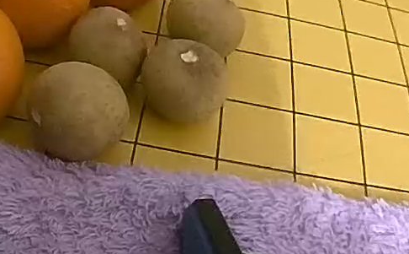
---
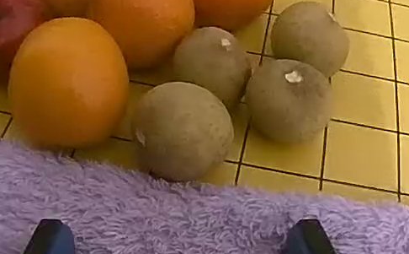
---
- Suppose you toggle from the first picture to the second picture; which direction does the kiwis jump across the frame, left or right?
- Right.
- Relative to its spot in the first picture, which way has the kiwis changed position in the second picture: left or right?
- Right.
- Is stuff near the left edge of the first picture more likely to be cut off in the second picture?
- No.
